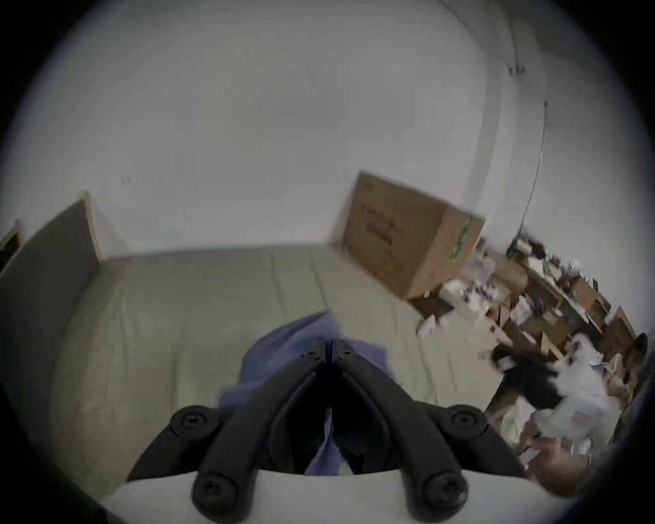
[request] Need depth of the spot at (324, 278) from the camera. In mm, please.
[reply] 872 millimetres
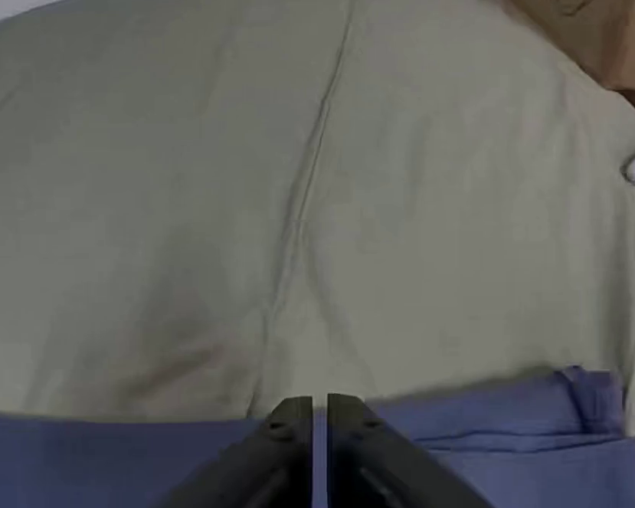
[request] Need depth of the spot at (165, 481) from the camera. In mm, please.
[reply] 212 millimetres
